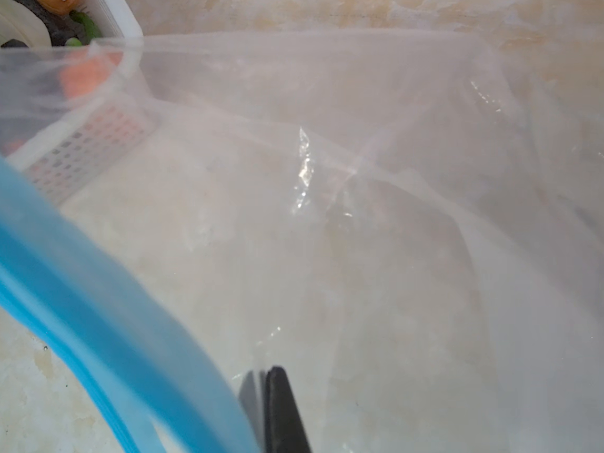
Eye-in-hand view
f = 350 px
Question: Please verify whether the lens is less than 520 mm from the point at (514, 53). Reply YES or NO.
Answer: YES

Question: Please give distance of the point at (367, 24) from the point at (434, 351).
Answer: ~264 mm

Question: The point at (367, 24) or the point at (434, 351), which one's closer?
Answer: the point at (434, 351)

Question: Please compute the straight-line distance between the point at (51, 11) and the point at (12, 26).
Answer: ~62 mm

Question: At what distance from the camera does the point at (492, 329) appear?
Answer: ~259 mm

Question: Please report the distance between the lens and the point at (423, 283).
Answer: ~270 mm

